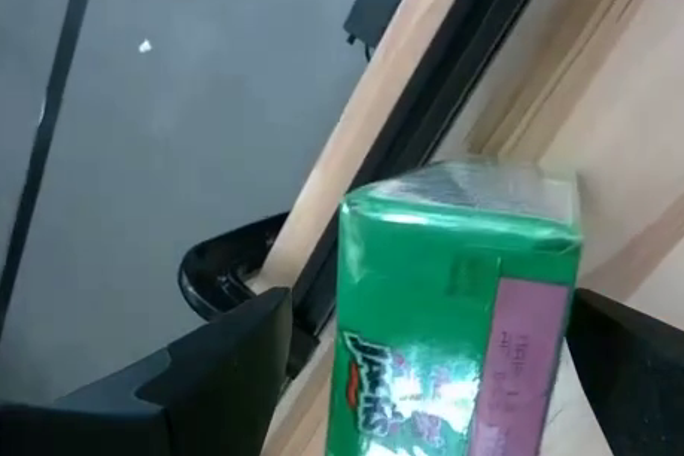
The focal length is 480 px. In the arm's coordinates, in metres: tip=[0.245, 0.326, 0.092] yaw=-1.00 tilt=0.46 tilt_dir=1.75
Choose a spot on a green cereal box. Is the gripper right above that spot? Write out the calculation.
Green cereal box: at (455, 334)
Where the gripper would land: (435, 311)
Gap right in the picture ≈ 0.012 m
Gap up in the picture ≈ 0.005 m (measured parallel to the ground, though from here the point appears below the landing spot)
Picture right, in the arm's axes = (cos(yaw), sin(yaw)) = (cos(-1.00), sin(-1.00)) = (0.540, -0.841)
Picture up, in the arm's axes = (-sin(yaw), cos(yaw)) = (0.841, 0.540)
Move = gap right * picture right + gap up * picture up = 0.012 * (0.540, -0.841) + 0.005 * (0.841, 0.540) = (0.011, -0.007) m
Goal = tip + move = (0.245, 0.326) + (0.011, -0.007) = (0.256, 0.319) m
Length of the move = sqrt(0.011^2 + (-0.007)^2) = 0.013 m
Lined up (within 0.02 m)? 0.013 < 0.02, so yes
